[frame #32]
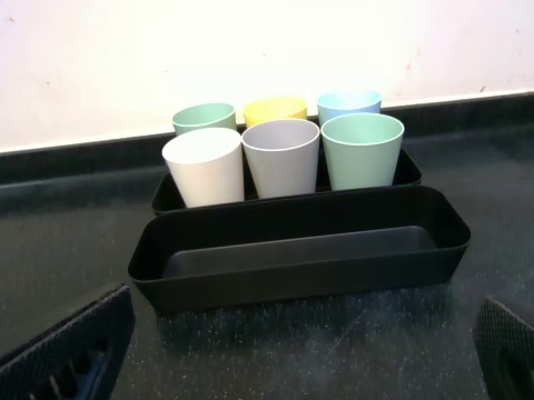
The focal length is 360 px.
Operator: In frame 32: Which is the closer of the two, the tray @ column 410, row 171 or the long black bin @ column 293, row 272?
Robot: the long black bin
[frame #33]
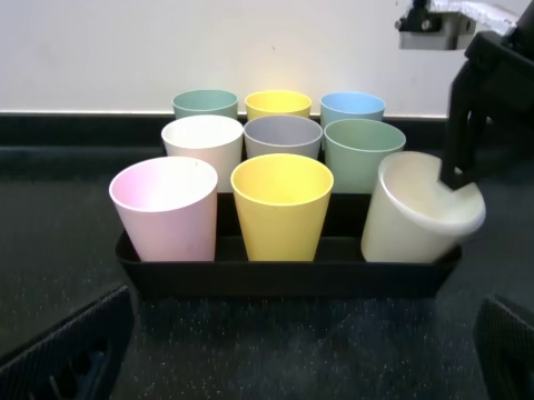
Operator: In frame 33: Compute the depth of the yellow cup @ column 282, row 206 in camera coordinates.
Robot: 9.8 inches
